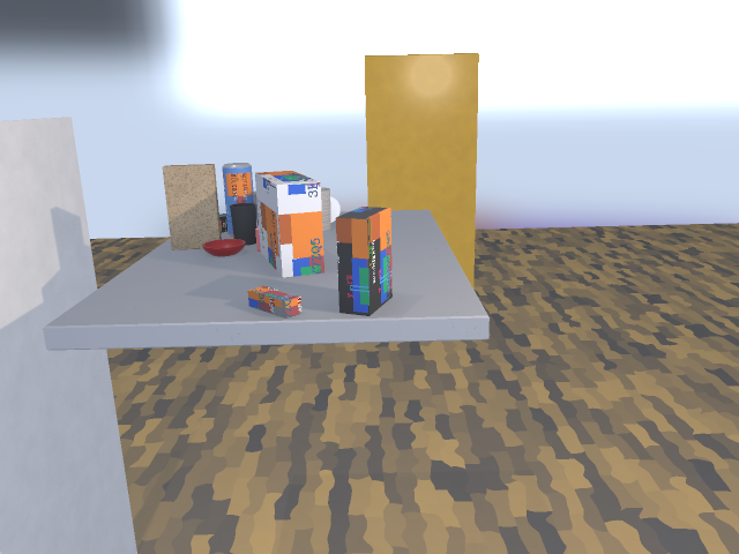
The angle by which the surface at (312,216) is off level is 90°.
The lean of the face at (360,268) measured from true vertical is 0°.
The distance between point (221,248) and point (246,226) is 9.7 cm.
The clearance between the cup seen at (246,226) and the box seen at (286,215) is 6.5 cm.
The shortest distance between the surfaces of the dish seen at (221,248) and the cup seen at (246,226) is 2.3 cm.
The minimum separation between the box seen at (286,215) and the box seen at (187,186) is 8.8 cm.
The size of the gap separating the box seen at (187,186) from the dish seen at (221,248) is 0.9 cm.
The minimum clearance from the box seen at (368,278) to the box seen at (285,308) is 4.5 cm.
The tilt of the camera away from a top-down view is 74°.
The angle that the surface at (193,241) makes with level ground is 90°.
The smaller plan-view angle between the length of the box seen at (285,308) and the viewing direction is 48°.
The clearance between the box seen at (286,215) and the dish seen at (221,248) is 2.5 cm.
